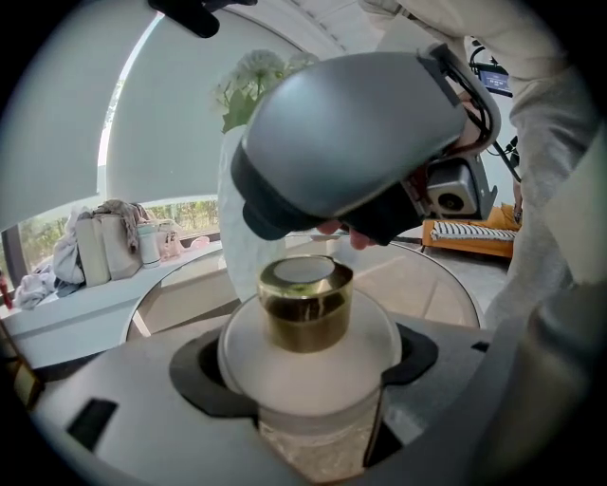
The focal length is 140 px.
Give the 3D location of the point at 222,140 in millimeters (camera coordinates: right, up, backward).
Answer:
(-521, 635, -720)

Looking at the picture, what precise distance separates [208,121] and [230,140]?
0.95 metres

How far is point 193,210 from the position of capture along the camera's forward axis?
76.6 cm

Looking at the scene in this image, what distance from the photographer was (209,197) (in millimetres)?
766

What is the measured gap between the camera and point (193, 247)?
2.356ft

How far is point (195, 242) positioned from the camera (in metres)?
0.75

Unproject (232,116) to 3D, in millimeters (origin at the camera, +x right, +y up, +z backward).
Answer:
(-84, 144, -124)

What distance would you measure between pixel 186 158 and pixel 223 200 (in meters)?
0.85

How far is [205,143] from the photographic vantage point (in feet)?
2.14

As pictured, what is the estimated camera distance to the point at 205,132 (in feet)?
2.08

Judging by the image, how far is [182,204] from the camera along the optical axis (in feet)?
2.26

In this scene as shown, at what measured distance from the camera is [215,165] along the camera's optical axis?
2.403 feet
